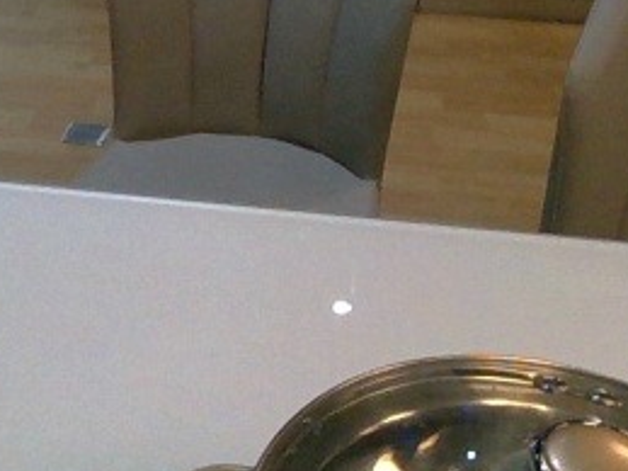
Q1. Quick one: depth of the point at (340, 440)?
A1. 42.5 cm

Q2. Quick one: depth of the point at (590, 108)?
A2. 118.9 cm

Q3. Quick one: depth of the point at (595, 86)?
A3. 118.2 cm

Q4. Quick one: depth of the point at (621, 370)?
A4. 70.9 cm

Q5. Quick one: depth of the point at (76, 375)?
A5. 64.6 cm

